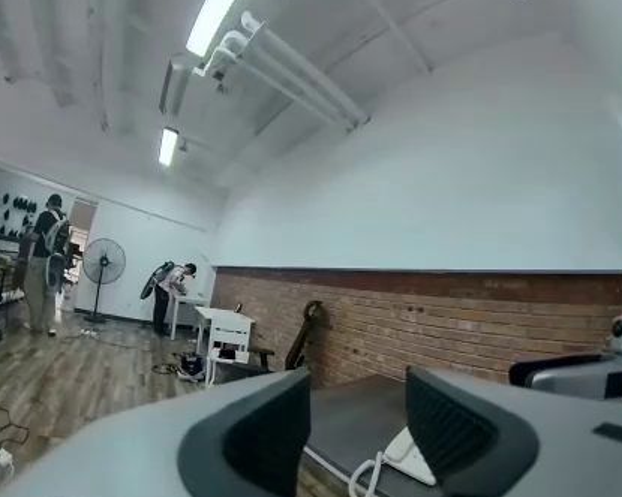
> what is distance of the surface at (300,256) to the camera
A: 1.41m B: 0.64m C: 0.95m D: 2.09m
D: 2.09m
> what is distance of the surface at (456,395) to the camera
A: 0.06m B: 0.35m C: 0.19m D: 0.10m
A: 0.06m
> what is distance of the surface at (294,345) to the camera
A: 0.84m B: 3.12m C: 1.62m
C: 1.62m
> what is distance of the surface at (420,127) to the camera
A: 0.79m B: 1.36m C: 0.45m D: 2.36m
B: 1.36m
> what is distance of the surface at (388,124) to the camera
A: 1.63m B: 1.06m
A: 1.63m
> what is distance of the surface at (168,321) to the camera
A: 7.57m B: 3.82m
B: 3.82m
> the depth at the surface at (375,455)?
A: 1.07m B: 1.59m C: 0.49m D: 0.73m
C: 0.49m
